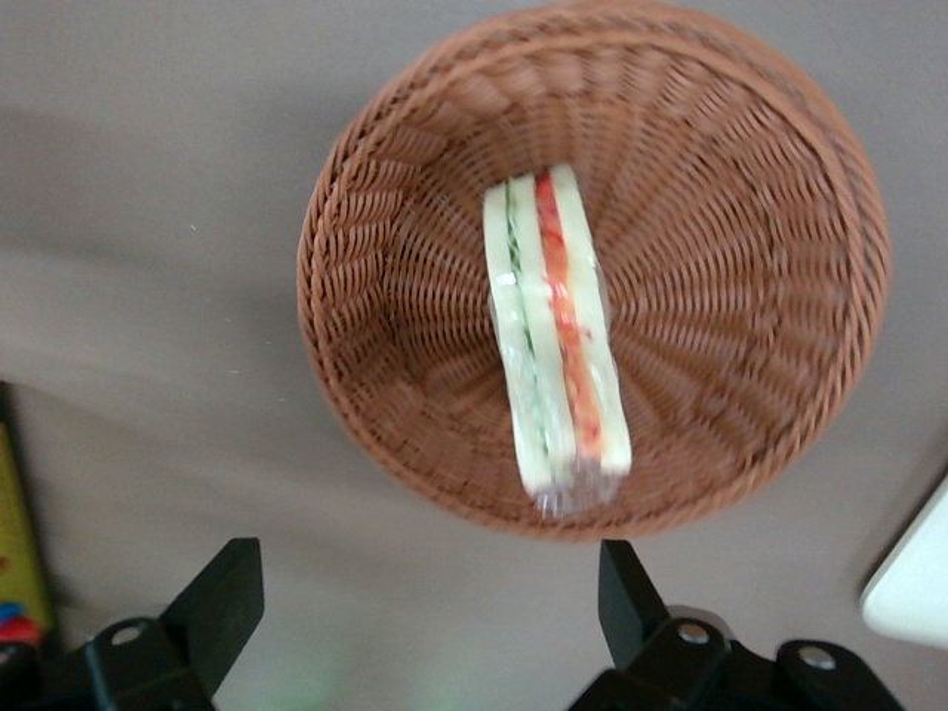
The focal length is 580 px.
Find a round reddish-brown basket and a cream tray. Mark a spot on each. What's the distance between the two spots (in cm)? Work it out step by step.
Round reddish-brown basket: pixel (356, 371), depth ≈ 33.5 cm
Cream tray: pixel (911, 593), depth ≈ 41.8 cm
Difference across the image ≈ 42.1 cm
Depth difference = 41.8 − 33.5 = 8.3 cm
Distance = √(difference across the image² + depth difference²) = √(42.1² + 8.3²) = 42.9 cm
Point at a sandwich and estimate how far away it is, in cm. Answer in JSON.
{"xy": [556, 348], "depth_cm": 25.5}
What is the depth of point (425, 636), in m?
0.502
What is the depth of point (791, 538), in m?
0.413
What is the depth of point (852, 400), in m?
0.358
